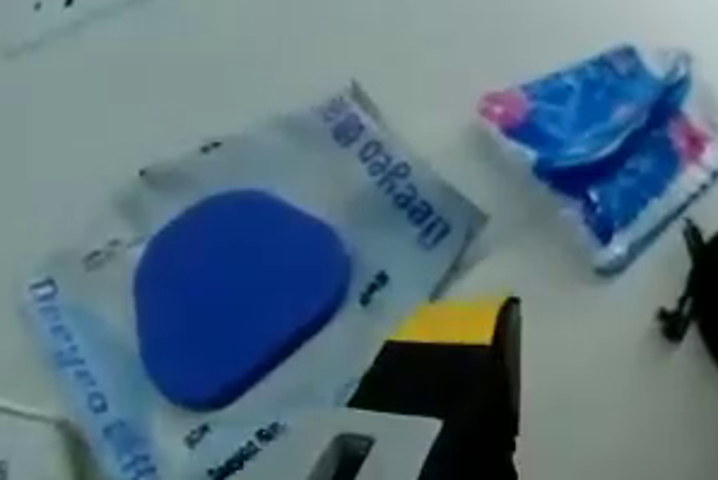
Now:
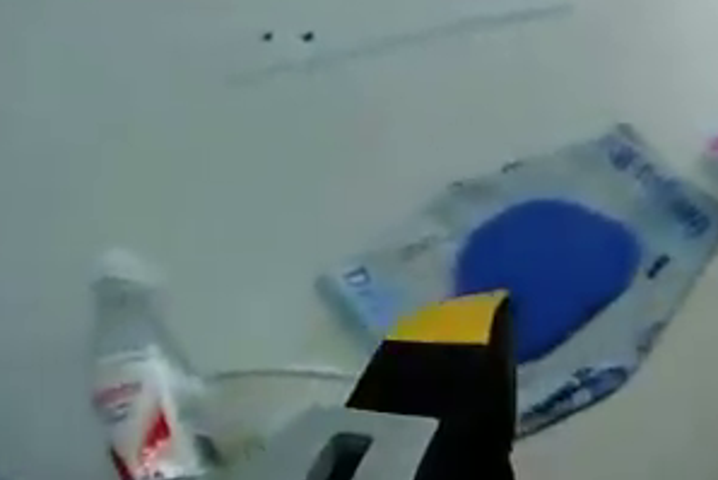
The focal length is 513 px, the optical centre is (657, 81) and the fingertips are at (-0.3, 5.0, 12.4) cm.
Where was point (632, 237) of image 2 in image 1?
[341, 246]
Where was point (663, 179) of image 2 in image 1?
[392, 163]
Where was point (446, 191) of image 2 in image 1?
[137, 180]
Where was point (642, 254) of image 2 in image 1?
[354, 270]
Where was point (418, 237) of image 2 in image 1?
[103, 241]
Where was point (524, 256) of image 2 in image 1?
[216, 268]
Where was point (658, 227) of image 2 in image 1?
[382, 232]
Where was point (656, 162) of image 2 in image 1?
[386, 138]
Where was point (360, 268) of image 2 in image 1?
[48, 279]
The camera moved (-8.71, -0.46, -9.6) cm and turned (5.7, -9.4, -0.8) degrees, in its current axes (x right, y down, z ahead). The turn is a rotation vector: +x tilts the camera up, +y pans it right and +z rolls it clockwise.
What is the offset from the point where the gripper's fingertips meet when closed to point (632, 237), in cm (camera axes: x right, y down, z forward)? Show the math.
Match in image 1: (341, 246)
Lens distortion: too large to triangulate
Depth by eye: about 28.5 cm
Right of the camera: about -1.5 cm
Down from the camera: about 9.0 cm
Offset = (right, down, depth) - fingertips = (-1.5, 9.0, 28.5) - (-0.3, 5.0, 12.4) = (-1.2, 4.0, 16.1) cm
If I closed now, would that point be between the fingertips? no
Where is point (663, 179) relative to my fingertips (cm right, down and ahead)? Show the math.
Match in image 1: (392, 163)
Lens distortion: too large to triangulate
Depth by eye: about 31.2 cm
Right of the camera = (x - centre x) * depth / focal length = (663 - 657) * 31.2 / 513 = 0.4 cm
Down from the camera = (y - centre y) * depth / focal length = (179 - 81) * 31.2 / 513 = 6.0 cm
Offset = (right, down, depth) - fingertips = (0.4, 6.0, 31.2) - (-0.3, 5.0, 12.4) = (0.7, 1.0, 18.8) cm
If I closed now, would that point be between the fingertips? no
